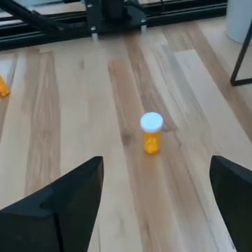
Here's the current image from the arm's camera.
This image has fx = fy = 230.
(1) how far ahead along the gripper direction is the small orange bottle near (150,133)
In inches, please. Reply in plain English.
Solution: Around 6.2 inches forward.
